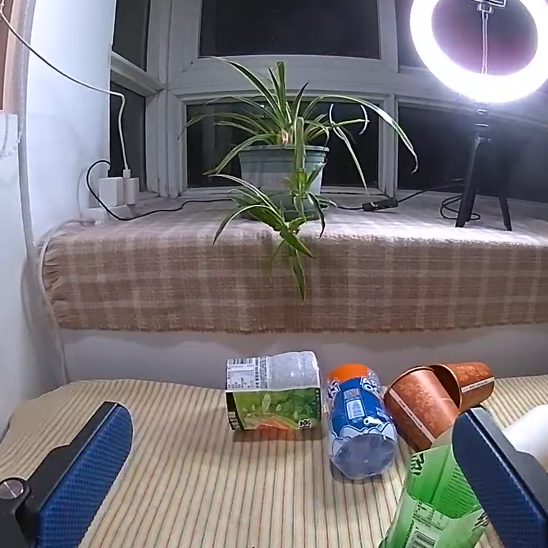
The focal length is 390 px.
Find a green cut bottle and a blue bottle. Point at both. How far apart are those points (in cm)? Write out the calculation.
Green cut bottle: pixel (431, 531), depth ≈ 17.0 cm
Blue bottle: pixel (357, 430), depth ≈ 31.4 cm
Gap across the image ≈ 2.1 cm
Depth gap = 31.4 − 17.0 = 14.4 cm
Total distance = √(gap across the image² + depth gap²) = √(2.1² + 14.4²) = 14.6 cm
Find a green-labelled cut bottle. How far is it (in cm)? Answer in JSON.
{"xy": [274, 398], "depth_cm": 36.9}
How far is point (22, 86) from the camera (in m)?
0.39
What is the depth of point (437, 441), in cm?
32.7
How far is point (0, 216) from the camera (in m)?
0.40
